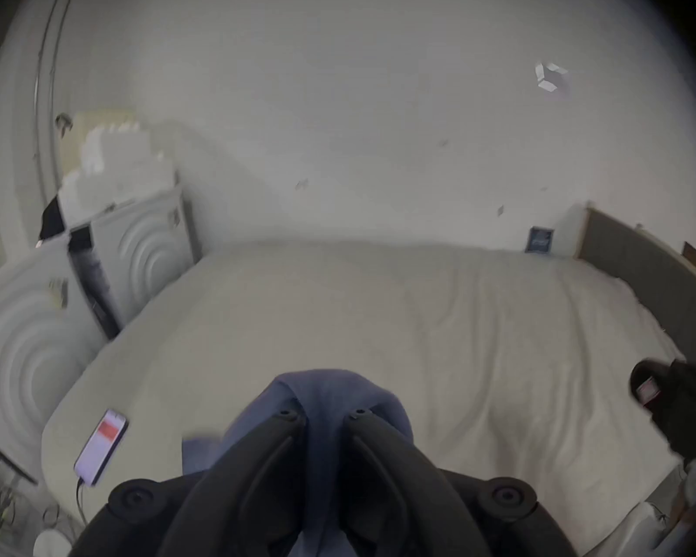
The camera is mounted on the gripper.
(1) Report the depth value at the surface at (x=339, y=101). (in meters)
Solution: around 0.91 m
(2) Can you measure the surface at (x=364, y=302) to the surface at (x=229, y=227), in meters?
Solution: around 0.90 m
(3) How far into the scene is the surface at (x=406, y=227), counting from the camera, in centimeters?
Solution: around 116 cm
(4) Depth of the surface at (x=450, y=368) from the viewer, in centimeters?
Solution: around 46 cm
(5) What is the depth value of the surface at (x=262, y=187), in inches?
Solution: around 43 in
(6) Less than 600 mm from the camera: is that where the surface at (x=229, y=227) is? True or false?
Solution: false
